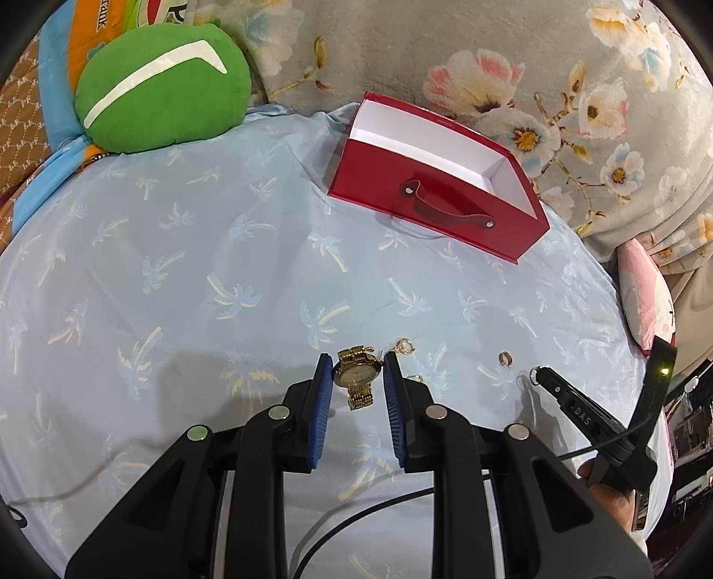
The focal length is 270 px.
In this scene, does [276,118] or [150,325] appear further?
[276,118]

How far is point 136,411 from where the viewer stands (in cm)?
12.7

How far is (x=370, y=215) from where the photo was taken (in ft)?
1.159

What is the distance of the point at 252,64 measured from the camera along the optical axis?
392 millimetres

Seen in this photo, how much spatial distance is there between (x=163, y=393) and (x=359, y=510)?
0.503 ft

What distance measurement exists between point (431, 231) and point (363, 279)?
16.1 cm

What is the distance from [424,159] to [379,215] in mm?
233

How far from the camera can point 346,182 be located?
0.342m

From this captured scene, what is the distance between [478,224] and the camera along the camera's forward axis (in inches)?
14.07

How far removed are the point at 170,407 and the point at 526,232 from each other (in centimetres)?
46.7

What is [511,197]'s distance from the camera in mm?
451

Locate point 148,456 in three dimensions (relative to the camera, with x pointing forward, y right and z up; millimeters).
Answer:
(113, -134, -108)

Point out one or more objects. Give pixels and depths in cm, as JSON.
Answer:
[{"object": "blue palm-print bedsheet", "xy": [178, 276], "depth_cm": 20.5}, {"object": "red box", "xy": [438, 201], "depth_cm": 34.2}, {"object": "gold watch", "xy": [356, 373], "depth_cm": 11.4}]

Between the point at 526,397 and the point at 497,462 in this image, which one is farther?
the point at 526,397

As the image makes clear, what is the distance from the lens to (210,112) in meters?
0.355

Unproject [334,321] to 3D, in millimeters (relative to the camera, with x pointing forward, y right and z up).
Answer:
(231, -19, -27)

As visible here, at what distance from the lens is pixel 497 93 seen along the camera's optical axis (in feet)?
1.300

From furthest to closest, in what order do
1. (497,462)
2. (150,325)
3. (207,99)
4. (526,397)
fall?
1. (207,99)
2. (526,397)
3. (150,325)
4. (497,462)
